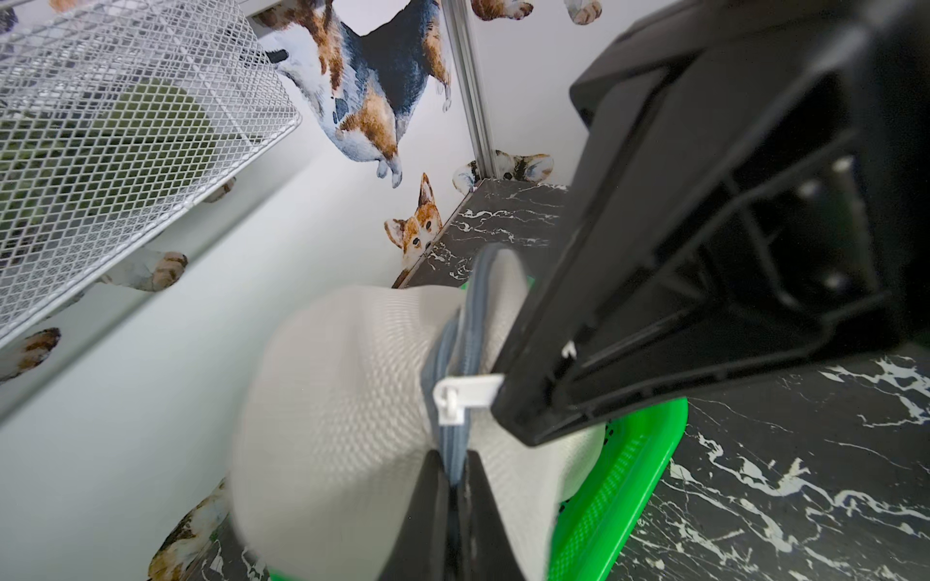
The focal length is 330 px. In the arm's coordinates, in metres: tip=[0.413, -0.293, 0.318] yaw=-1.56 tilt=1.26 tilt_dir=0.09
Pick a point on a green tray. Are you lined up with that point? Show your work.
Green tray: pixel (598, 515)
Spot straight below the gripper: (455, 467)
Offset right in the image ≈ 0.060 m
Offset up in the image ≈ 0.030 m (measured parallel to the ground, though from here the point appears below the landing spot)
Image right, in the arm's axes = (cos(yaw), sin(yaw)) = (cos(-1.56), sin(-1.56)) = (0.011, -1.000)
Image up, in the arm's axes = (-sin(yaw), cos(yaw)) = (1.000, 0.011)
Move = offset right × image right + offset up × image up = 0.060 × (0.011, -1.000) + 0.030 × (1.000, 0.011) = (0.031, -0.060) m
Goal = tip + move = (0.413, -0.293) + (0.031, -0.060) = (0.444, -0.353) m
Length of the move = √(0.031² + (-0.060)²) = 0.068 m
Lined up (within 0.02 m)? 0.068 ≥ 0.02, so no
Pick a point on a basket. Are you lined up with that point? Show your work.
Basket: pixel (143, 98)
Spot straight below the gripper: (455, 467)
Offset right in the image ≈ -0.190 m
Offset up in the image ≈ 0.203 m
Image right, in the arm's axes = (cos(yaw), sin(yaw)) = (cos(-1.56), sin(-1.56)) = (0.011, -1.000)
Image up, in the arm's axes = (-sin(yaw), cos(yaw)) = (1.000, 0.011)
Move = offset right × image right + offset up × image up = -0.190 × (0.011, -1.000) + 0.203 × (1.000, 0.011) = (0.201, 0.192) m
Goal = tip + move = (0.413, -0.293) + (0.201, 0.192) = (0.614, -0.101) m
Length of the move = √(0.201² + 0.192²) = 0.278 m
Lined up (within 0.02 m)? 0.278 ≥ 0.02, so no
